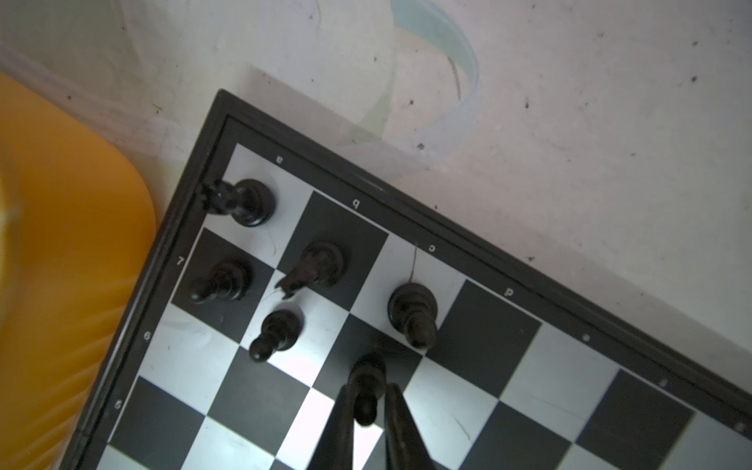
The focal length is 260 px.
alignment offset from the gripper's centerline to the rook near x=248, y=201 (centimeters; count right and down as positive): (-4, -6)
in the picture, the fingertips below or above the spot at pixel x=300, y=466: above
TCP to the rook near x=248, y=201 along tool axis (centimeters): 3
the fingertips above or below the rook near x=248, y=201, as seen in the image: below
